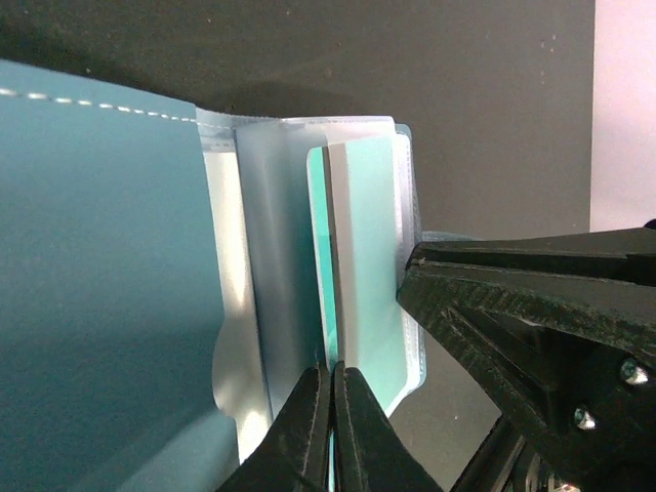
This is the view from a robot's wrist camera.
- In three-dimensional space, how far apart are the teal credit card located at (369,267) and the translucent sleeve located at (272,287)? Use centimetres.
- 3.1 centimetres
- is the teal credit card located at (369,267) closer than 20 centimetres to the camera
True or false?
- True
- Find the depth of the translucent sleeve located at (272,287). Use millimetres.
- 93 millimetres
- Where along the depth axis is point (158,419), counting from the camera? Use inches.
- 3.0 inches
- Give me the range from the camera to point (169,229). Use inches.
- 3.0 inches
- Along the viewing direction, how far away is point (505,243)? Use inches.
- 5.1 inches
